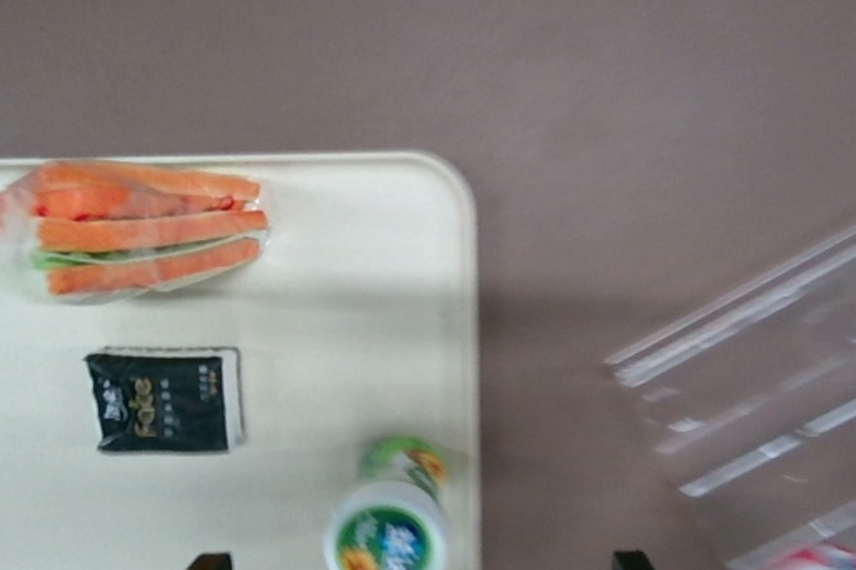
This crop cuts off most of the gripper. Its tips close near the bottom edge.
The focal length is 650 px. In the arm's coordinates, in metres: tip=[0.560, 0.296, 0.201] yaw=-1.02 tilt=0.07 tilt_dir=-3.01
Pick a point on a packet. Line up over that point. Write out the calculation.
Packet: at (162, 400)
Spot straight below the gripper: (463, 362)
Gap right in the picture ≈ -0.158 m
Gap up in the picture ≈ -0.010 m
Picture right, in the arm's axes = (cos(yaw), sin(yaw)) = (cos(-1.02), sin(-1.02)) = (0.523, -0.852)
Picture up, in the arm's axes = (-sin(yaw), cos(yaw)) = (0.852, 0.523)
Move = gap right × picture right + gap up × picture up = -0.158 × (0.523, -0.852) + (-0.010) × (0.852, 0.523) = (-0.091, 0.129) m
Target = tip + move = (0.560, 0.296) + (-0.091, 0.129) = (0.469, 0.425) m
Distance to move = √((-0.091)² + 0.129²) = 0.158 m
Lined up to begin with (within 0.02 m)? 0.158 ≥ 0.02, so no
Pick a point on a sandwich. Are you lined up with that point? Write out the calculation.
Sandwich: at (127, 229)
Spot straight below the gripper: (463, 362)
Gap right in the picture ≈ -0.138 m
Gap up in the picture ≈ 0.080 m
Picture right, in the arm's axes = (cos(yaw), sin(yaw)) = (cos(-1.02), sin(-1.02)) = (0.523, -0.852)
Picture up, in the arm's axes = (-sin(yaw), cos(yaw)) = (0.852, 0.523)
Move = gap right × picture right + gap up × picture up = -0.138 × (0.523, -0.852) + 0.080 × (0.852, 0.523) = (-0.004, 0.159) m
Target = tip + move = (0.560, 0.296) + (-0.004, 0.159) = (0.556, 0.455) m
Distance to move = √((-0.004)² + 0.159²) = 0.159 m
Lined up (within 0.02 m)? 0.159 ≥ 0.02, so no
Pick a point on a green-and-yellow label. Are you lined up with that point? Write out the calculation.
Green-and-yellow label: at (387, 542)
Spot straight below the gripper: (463, 362)
Gap right in the picture ≈ -0.033 m
Gap up in the picture ≈ -0.063 m
Picture right, in the arm's axes = (cos(yaw), sin(yaw)) = (cos(-1.02), sin(-1.02)) = (0.523, -0.852)
Picture up, in the arm's axes = (-sin(yaw), cos(yaw)) = (0.852, 0.523)
Move = gap right × picture right + gap up × picture up = -0.033 × (0.523, -0.852) + (-0.063) × (0.852, 0.523) = (-0.071, -0.005) m
Target = tip + move = (0.560, 0.296) + (-0.071, -0.005) = (0.489, 0.291) m
Distance to move = √((-0.071)² + (-0.005)²) = 0.071 m
Lined up (within 0.02 m)? 0.071 ≥ 0.02, so no
